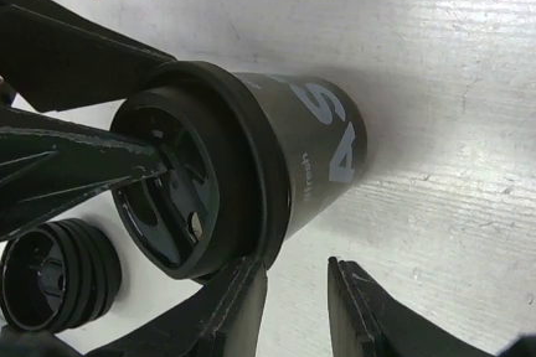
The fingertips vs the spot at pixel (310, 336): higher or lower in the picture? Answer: Higher.
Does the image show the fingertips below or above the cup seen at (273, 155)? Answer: Below.
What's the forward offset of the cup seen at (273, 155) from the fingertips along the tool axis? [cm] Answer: 2.5 cm.
